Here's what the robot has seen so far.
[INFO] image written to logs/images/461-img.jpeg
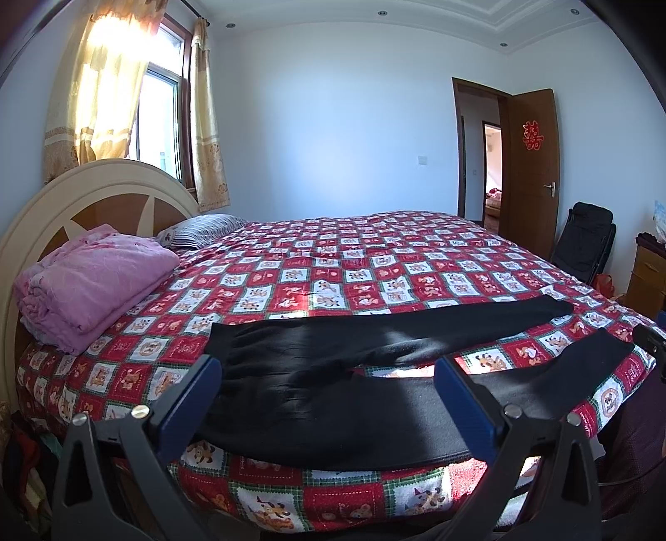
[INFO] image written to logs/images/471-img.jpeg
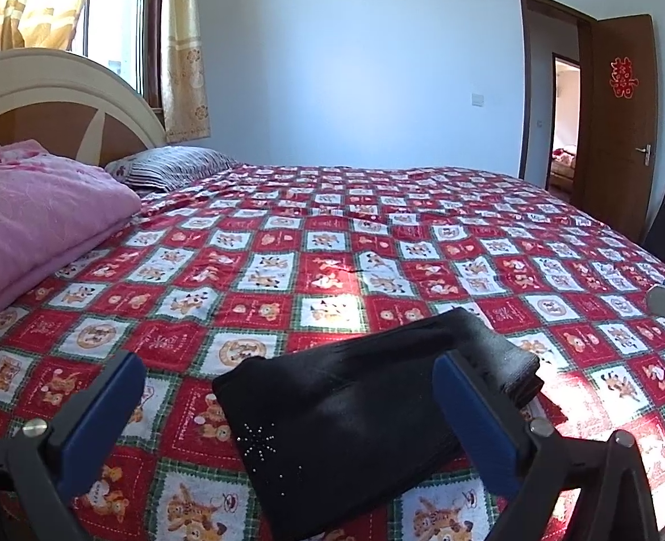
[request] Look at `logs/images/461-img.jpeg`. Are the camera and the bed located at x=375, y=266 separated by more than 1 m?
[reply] No.
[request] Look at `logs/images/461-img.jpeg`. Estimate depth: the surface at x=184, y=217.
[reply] The camera is 1.500 m from the surface at x=184, y=217.
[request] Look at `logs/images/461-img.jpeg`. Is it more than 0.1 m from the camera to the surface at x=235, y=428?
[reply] Yes.
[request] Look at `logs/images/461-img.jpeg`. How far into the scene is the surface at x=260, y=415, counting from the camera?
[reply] 0.302 m or so.
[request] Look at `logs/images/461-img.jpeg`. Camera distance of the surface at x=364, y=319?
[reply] Looks like 0.505 m.
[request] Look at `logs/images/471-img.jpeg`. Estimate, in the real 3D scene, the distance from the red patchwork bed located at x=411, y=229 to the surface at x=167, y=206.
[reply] They're about 0.625 m apart.
